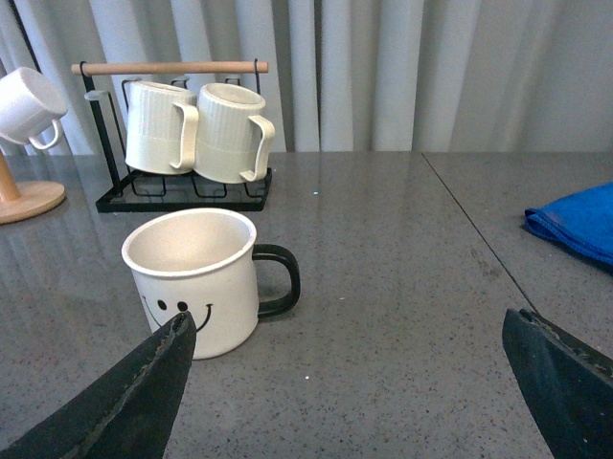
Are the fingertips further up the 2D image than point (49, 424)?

yes

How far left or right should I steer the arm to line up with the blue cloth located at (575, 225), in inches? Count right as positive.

11.6

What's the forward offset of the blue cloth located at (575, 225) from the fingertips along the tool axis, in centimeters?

30.1

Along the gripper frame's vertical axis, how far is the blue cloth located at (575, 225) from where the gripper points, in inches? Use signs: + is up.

-5.3

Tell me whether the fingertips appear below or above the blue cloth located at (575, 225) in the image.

below

